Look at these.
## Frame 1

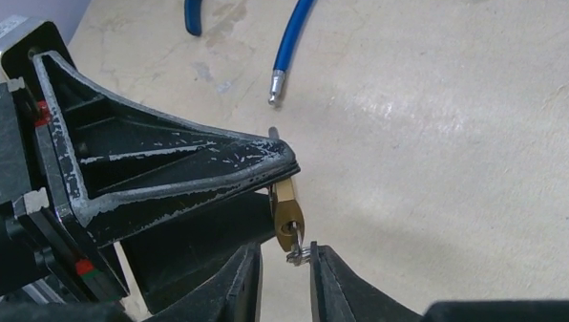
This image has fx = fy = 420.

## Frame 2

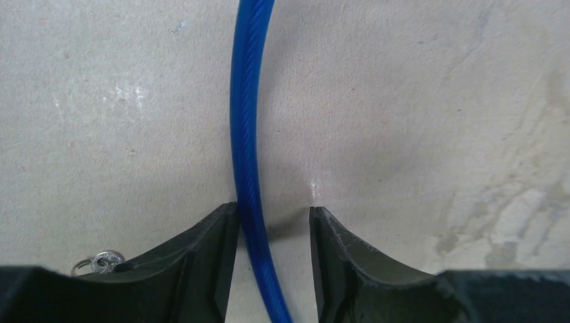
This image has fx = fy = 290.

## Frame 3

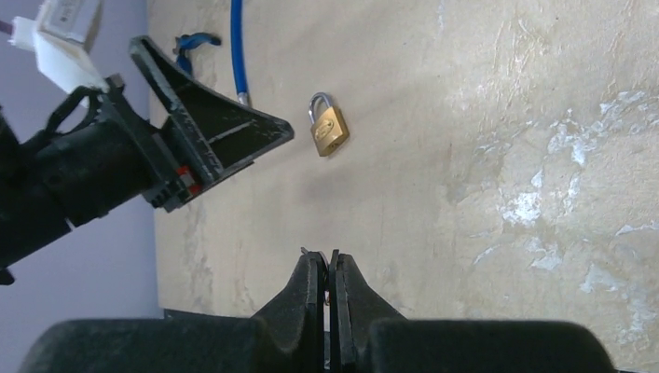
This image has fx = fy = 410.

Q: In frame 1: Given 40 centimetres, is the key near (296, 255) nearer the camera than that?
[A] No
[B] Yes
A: B
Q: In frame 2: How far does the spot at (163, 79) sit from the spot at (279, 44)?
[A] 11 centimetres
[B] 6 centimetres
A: B
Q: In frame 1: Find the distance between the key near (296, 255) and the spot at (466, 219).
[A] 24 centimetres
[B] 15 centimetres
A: B
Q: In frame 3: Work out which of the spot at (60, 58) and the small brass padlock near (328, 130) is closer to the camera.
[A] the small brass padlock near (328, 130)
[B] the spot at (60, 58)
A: B
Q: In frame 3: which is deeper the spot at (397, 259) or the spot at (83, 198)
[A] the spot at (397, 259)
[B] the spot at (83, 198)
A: A
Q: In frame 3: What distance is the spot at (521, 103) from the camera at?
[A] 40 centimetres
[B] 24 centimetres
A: B
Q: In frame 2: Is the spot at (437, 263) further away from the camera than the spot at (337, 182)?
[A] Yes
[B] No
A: A
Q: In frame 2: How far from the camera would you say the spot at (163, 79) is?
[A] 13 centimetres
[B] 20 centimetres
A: A
